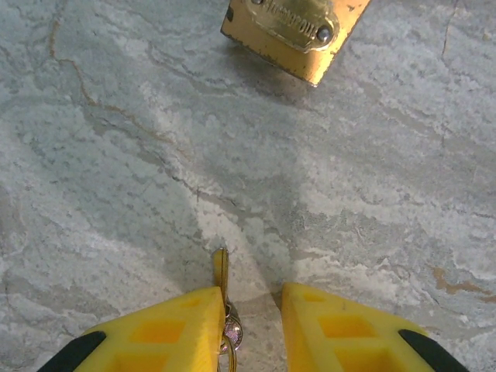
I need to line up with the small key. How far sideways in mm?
left by 10 millimeters
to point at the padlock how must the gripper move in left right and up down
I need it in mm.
right by 9 millimeters, then up by 75 millimeters
